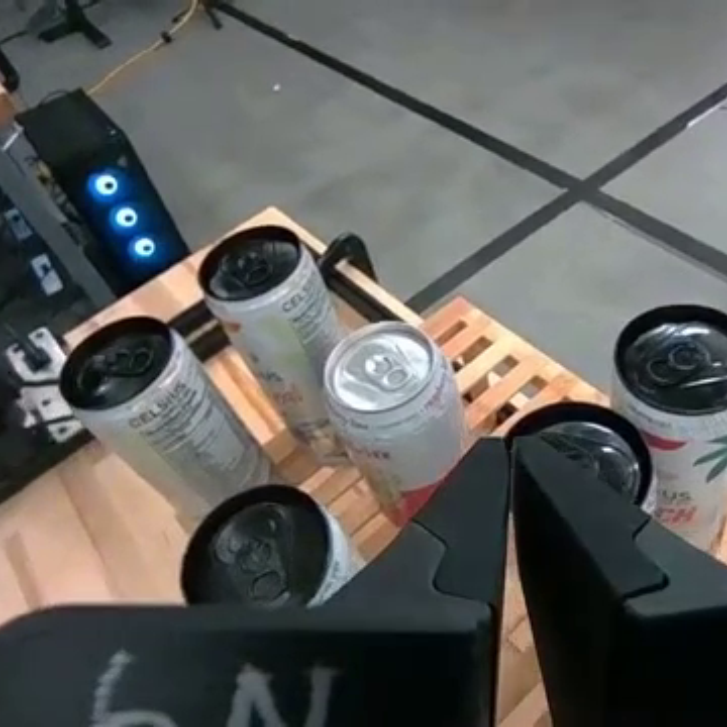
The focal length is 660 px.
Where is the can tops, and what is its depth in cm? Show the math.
Position in the image: (390, 384)
Opposite edges: (326, 366), (433, 366)
Size in pixels = 433 - 326 = 107 px
True size ≈ 5.3 cm
Depth = focal length · true size / size in pixels = 660 · 5.3 / 107 = 32.7 cm
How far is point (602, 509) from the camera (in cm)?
7.7
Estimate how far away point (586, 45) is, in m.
2.745
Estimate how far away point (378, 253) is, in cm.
210.9
